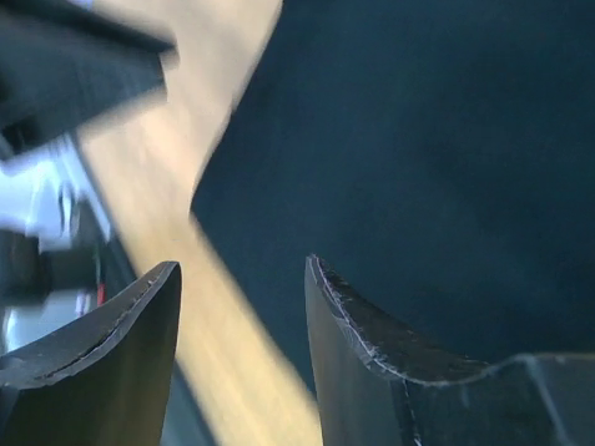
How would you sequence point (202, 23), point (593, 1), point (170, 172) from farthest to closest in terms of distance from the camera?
point (170, 172), point (202, 23), point (593, 1)

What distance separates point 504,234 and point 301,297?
14.0 cm

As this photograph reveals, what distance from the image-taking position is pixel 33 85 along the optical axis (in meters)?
0.215

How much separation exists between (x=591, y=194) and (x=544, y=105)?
0.041 metres

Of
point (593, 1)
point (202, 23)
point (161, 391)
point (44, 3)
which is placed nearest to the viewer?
point (161, 391)

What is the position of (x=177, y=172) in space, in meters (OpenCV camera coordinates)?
(-0.108, -0.046, 0.438)

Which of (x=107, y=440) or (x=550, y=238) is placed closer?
(x=107, y=440)

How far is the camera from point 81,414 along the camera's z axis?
0.222 feet

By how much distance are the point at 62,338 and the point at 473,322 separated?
191mm

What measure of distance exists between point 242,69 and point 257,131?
52 mm

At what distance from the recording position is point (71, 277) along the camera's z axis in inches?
20.74

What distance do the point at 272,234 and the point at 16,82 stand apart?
7.20 inches

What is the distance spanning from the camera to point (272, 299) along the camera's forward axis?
1.121 ft

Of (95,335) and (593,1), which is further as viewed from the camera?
(593,1)

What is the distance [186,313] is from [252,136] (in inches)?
6.93

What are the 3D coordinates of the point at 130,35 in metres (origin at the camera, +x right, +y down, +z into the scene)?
(-0.092, -0.104, 0.262)

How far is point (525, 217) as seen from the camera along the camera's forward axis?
0.698 feet

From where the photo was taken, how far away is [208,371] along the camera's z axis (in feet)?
1.331

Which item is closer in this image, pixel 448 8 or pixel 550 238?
pixel 550 238

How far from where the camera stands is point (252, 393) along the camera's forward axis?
36.3 centimetres

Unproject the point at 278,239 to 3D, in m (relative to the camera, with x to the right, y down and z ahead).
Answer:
(-0.013, 0.011, 0.335)

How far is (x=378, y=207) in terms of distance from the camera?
26.8 cm

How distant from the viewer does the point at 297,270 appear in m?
0.322
